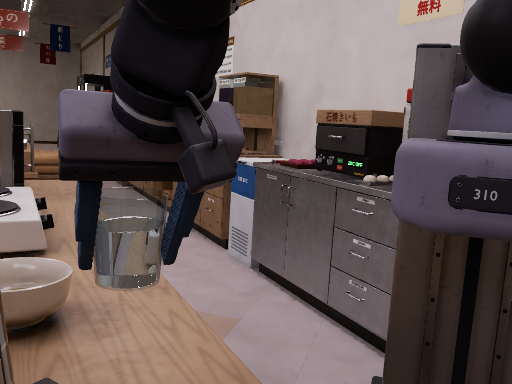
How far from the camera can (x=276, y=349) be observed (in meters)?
2.438

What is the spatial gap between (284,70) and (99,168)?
4.126 m

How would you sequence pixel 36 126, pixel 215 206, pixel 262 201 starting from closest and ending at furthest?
pixel 262 201
pixel 215 206
pixel 36 126

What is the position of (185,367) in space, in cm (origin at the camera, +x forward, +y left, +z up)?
(57.5, 8.5, -21.2)

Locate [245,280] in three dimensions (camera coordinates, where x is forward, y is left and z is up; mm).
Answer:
(3464, 76, -644)

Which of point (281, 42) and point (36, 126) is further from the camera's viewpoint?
point (36, 126)

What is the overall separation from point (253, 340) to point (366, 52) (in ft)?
6.835

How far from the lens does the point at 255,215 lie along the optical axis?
11.743 feet

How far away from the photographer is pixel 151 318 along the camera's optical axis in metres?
0.708

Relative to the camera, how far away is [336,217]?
2697mm

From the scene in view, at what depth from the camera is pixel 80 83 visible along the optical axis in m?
11.260

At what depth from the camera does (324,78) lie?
375.9cm

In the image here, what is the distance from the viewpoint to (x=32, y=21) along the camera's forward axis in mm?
12485

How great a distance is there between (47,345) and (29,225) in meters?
0.428

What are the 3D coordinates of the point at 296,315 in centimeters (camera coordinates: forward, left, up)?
(288.6, -24.6, -74.9)

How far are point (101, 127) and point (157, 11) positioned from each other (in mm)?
90

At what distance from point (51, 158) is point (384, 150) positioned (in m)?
3.786

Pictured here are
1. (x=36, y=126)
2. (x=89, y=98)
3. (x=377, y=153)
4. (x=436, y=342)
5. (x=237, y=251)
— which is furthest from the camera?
(x=36, y=126)

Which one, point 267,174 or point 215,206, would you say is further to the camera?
point 215,206

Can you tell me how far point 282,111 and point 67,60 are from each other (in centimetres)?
1378.6

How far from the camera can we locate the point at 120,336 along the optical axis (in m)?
0.645

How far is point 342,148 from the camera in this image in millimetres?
2879

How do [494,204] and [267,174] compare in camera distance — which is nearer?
[494,204]
